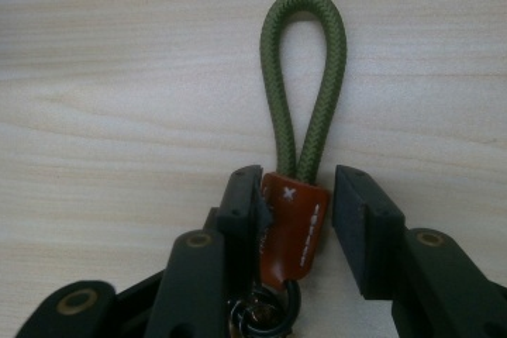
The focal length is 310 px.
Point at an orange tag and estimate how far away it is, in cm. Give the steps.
Position in the image: (296, 200)
Endpoints: (270, 286), (297, 182)
Span in pixels = √((297 - 270)² + (286 - 182)²) = 107 px
Actual span ≈ 3.2 cm
Distance = focal length × actual span / span in pixels = 310 × 3.2 / 107 = 9.3 cm
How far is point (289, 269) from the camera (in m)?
0.088
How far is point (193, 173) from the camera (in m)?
0.122
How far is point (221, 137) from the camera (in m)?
0.119
